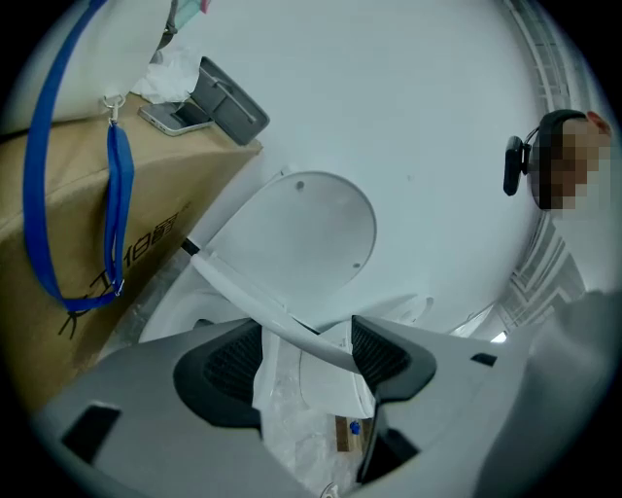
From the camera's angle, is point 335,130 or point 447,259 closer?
point 335,130

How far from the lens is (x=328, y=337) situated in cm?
97.1

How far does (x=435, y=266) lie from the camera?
77.1 centimetres

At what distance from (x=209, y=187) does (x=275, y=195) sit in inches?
8.96

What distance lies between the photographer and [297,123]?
0.398 m

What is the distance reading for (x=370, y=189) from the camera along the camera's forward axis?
526mm

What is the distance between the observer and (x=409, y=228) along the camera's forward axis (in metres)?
0.623

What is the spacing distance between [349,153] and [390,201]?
26.0 centimetres

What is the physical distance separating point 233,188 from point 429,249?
1014 millimetres

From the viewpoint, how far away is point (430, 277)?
2.710 ft

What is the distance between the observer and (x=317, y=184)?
30.0cm

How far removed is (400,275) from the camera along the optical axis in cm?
79.9

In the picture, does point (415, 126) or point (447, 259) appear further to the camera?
point (447, 259)

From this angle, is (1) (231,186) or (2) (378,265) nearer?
(1) (231,186)

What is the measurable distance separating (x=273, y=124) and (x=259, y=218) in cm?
34.8

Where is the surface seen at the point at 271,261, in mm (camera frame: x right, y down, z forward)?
(-106, 40, 388)

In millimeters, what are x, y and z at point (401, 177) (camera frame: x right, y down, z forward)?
(359, -272, 496)

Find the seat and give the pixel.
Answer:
(252, 301)
